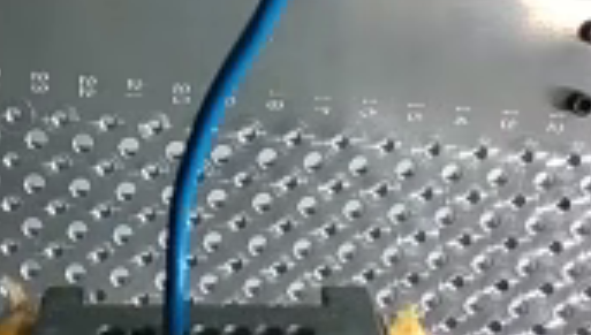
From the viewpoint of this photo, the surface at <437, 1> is 0.438m away.
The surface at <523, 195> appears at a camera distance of 0.465m.
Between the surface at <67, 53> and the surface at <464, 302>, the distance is 0.208m.
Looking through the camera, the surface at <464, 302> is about 0.477m away.
